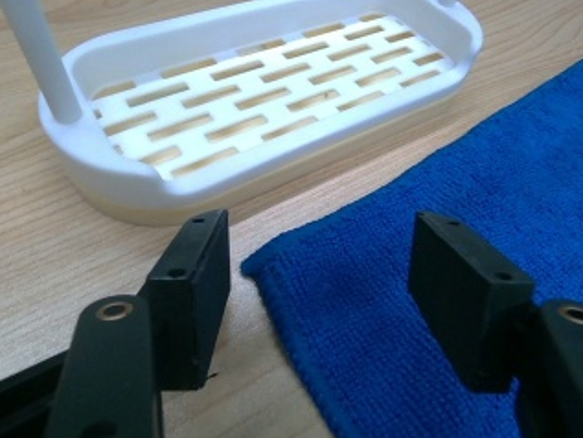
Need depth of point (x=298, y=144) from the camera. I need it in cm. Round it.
13
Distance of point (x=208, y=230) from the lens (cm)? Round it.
9
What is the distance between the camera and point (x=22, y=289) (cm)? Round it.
11
